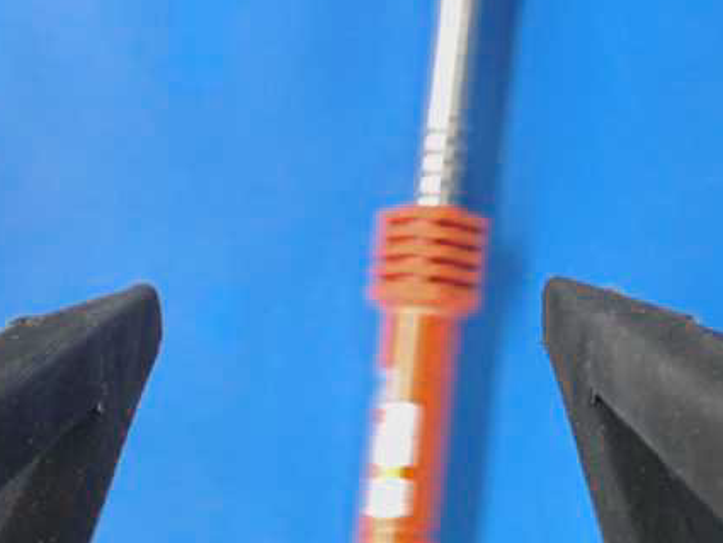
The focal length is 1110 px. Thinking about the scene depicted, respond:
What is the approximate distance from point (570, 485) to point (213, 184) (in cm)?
12.2

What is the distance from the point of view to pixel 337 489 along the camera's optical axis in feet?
0.897

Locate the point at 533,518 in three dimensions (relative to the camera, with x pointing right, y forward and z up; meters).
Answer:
(0.040, 0.262, -0.058)

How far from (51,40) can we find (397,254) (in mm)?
128

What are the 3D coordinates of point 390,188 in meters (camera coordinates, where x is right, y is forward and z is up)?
(0.008, 0.288, 0.022)

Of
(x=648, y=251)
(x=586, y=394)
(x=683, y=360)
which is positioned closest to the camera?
(x=683, y=360)

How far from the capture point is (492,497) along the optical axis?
265 mm

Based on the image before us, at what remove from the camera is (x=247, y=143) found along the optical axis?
0.982 feet

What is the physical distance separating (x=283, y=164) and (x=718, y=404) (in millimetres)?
210

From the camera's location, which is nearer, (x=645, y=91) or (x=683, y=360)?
(x=683, y=360)

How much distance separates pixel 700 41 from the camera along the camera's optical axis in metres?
0.280

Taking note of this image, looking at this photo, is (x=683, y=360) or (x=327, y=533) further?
(x=327, y=533)

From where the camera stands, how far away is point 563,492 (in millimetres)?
262

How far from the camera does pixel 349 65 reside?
299 millimetres

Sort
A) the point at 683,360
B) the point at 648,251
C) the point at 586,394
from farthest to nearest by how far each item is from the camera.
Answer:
the point at 648,251, the point at 586,394, the point at 683,360

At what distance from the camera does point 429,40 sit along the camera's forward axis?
29.6 cm

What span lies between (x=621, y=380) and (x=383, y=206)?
0.555 ft

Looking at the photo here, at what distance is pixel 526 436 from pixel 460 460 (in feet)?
0.056

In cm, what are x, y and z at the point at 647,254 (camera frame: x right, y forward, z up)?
(7.0, 27.0, 0.4)

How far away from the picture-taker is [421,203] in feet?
0.903

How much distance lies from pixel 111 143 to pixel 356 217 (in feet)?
0.244

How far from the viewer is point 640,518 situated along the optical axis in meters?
0.127

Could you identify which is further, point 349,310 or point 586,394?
point 349,310
